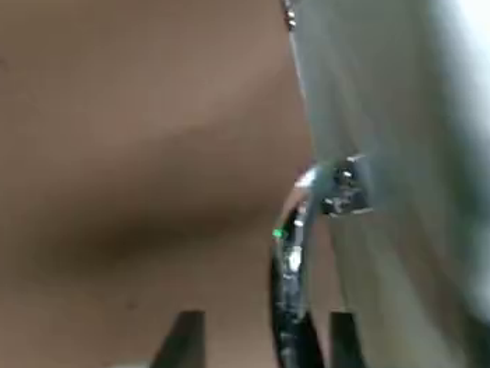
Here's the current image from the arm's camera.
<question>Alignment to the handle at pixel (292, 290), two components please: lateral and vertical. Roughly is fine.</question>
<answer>1 centimeter to the right, then 2 centimeters up</answer>
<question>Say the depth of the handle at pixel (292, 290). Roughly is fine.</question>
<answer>15 centimeters</answer>
